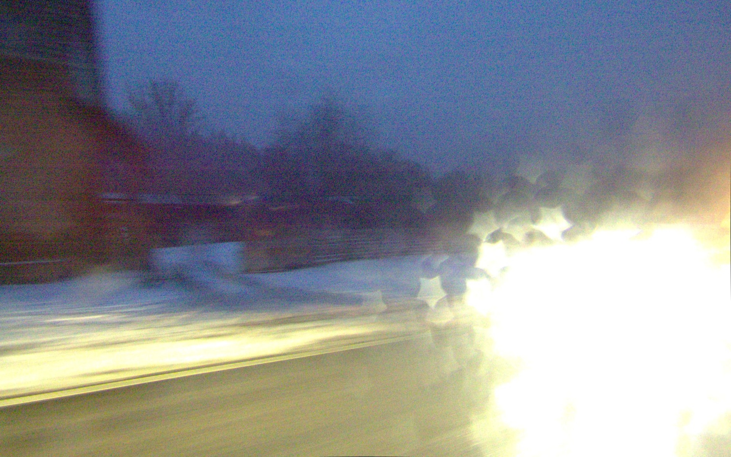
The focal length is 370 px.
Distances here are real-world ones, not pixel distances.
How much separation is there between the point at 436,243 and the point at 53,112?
643 inches

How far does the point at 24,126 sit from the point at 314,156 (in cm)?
1616

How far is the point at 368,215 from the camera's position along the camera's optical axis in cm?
5978

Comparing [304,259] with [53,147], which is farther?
[304,259]

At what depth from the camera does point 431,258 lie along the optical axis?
15.3 meters

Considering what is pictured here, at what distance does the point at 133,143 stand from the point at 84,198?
3419 mm

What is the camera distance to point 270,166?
2566 cm

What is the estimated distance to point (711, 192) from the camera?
19520 mm

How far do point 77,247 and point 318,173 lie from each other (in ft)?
53.4

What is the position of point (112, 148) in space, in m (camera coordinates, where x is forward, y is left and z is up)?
(15.64, 10.69, 3.30)

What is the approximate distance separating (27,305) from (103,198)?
45.2 feet

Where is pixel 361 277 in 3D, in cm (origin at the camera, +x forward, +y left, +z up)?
(1113, 20, -133)

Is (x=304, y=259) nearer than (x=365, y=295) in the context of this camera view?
No

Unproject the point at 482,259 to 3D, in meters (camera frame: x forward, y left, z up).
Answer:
(14.13, -4.31, -1.01)

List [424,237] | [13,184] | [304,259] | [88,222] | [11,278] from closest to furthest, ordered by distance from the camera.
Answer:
[11,278] → [13,184] → [88,222] → [304,259] → [424,237]

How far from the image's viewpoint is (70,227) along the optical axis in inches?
401

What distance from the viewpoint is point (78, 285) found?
833 cm

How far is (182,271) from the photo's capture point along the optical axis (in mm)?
15010

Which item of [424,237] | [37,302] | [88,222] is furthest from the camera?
[424,237]

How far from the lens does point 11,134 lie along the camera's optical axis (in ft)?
31.5

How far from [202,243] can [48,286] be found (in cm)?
3111

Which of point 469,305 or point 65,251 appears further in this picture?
point 65,251

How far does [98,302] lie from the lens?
6.84 metres
